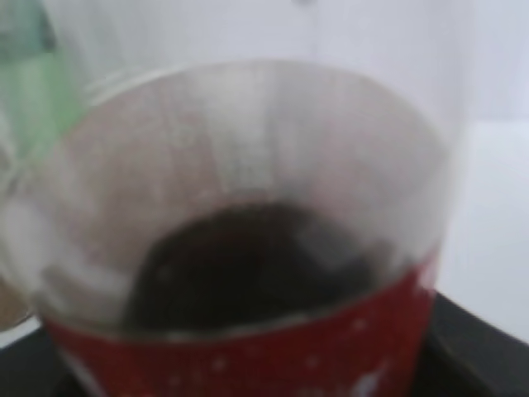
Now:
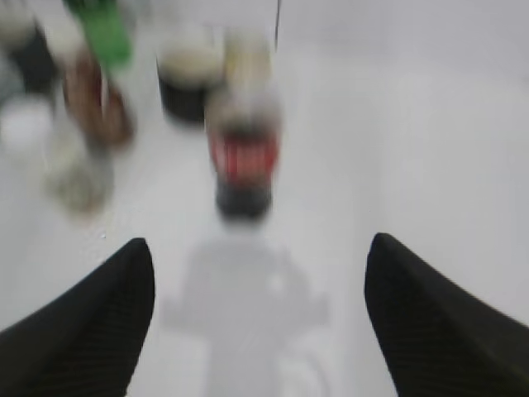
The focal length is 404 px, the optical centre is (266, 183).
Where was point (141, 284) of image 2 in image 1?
on the gripper
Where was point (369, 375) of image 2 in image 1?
out of view
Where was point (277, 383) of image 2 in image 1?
out of view
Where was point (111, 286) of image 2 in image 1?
on the gripper
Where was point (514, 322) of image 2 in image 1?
on the gripper
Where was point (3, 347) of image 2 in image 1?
on the gripper
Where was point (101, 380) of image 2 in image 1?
on the gripper
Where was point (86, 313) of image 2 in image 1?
on the gripper
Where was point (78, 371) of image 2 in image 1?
on the gripper
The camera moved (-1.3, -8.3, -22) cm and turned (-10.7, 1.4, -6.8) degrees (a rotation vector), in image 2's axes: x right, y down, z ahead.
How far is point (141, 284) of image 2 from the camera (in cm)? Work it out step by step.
In image 1: it moves with the camera, so can't triangulate
Depth by eye ≈ 11.0 cm
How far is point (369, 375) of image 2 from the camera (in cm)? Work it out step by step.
In image 1: out of view, so can't triangulate
Depth by eye ≈ 37.9 cm
